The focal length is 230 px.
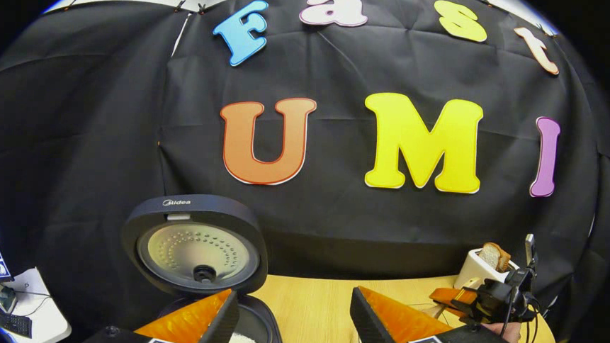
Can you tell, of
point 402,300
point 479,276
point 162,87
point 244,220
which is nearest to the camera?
point 244,220

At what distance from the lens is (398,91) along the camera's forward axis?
0.533 meters

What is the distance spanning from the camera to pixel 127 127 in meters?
0.634

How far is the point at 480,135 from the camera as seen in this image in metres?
0.467

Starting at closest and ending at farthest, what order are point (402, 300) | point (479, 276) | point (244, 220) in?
point (244, 220) → point (479, 276) → point (402, 300)

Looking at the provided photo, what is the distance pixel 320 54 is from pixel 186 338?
2.491ft

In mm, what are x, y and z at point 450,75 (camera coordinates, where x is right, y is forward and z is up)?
(402, 481, 323)

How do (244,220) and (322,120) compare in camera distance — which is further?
(322,120)

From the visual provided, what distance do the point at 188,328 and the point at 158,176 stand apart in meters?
0.853

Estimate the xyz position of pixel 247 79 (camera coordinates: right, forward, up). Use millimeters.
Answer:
(-194, 711, 373)

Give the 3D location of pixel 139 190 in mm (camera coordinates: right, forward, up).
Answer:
(-617, 678, -56)

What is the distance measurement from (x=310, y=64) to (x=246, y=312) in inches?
29.43

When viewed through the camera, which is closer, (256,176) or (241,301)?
(241,301)

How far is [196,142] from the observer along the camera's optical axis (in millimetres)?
733

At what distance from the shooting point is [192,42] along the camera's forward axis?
76.3 centimetres

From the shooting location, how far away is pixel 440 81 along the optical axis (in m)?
0.492

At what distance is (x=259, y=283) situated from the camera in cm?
33.1

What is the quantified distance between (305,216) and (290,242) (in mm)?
104

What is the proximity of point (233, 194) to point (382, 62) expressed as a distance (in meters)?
0.642

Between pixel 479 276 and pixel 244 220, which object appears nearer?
pixel 244 220

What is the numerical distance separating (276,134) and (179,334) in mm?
642

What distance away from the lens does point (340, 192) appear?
60.7 cm

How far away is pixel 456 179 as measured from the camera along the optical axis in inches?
19.76
